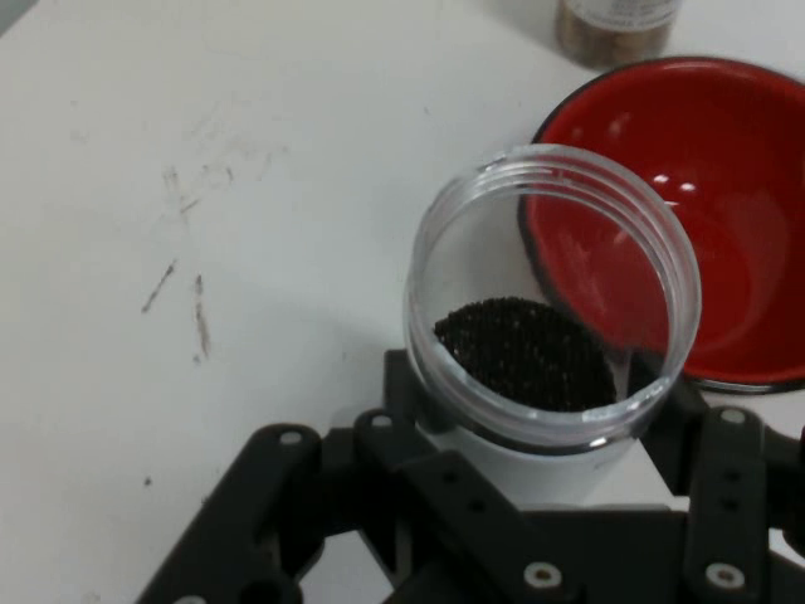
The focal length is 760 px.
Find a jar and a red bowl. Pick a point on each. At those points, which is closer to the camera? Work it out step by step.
Jar: pixel (599, 32), depth: about 38.3 cm
Red bowl: pixel (708, 128), depth: about 34.5 cm
Comparison: 34.5 < 38.3
Closer to the camera: red bowl
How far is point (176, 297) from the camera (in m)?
0.355
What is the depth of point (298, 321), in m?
0.347
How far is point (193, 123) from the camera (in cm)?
40.0
